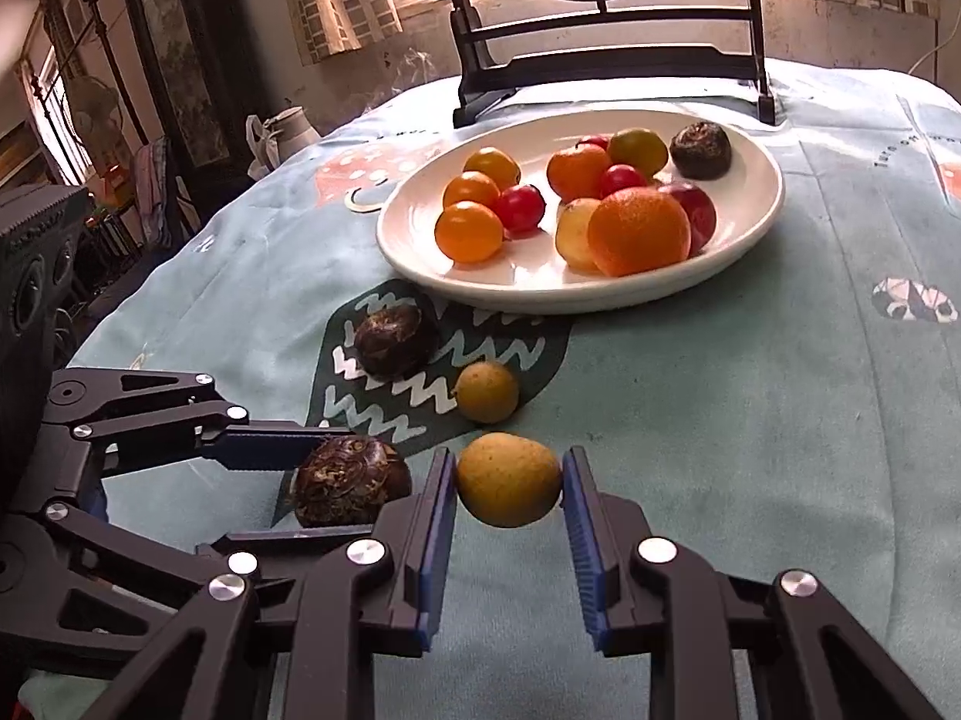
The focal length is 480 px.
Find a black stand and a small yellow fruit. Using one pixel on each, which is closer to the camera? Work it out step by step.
Black stand: at (487, 84), depth ≈ 53.4 cm
Small yellow fruit: at (508, 477), depth ≈ 11.4 cm
Compare the depths: 11.4 < 53.4
Closer: small yellow fruit
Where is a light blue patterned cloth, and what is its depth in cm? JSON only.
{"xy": [898, 404], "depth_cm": 14.0}
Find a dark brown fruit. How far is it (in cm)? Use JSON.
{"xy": [354, 473], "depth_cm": 14.1}
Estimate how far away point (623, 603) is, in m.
0.071
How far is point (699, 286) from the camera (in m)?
0.220
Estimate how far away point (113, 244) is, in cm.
234.0
